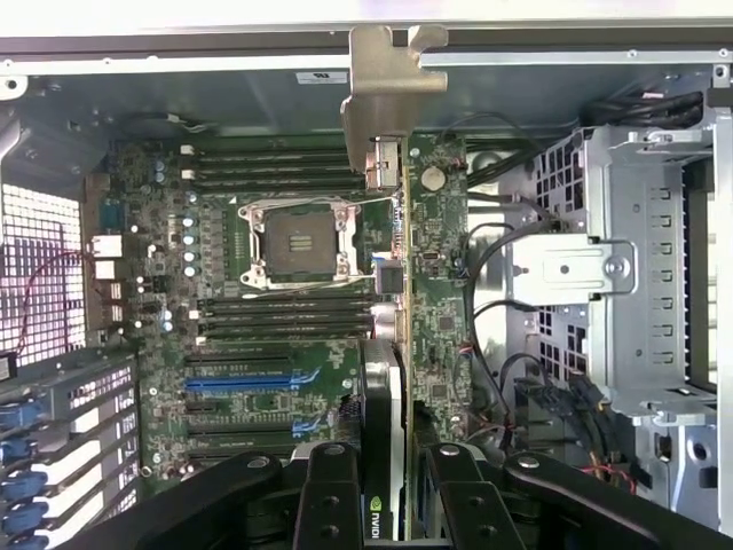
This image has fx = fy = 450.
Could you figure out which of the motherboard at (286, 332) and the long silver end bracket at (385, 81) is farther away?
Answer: motherboard
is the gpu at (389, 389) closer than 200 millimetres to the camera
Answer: Yes
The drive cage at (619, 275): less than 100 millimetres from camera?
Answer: No
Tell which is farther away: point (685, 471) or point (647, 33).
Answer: point (685, 471)
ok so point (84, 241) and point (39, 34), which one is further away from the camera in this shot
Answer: point (84, 241)
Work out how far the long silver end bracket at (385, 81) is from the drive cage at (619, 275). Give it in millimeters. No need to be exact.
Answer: 255
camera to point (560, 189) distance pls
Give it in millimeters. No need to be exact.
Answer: 350
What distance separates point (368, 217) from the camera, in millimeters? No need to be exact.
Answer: 383
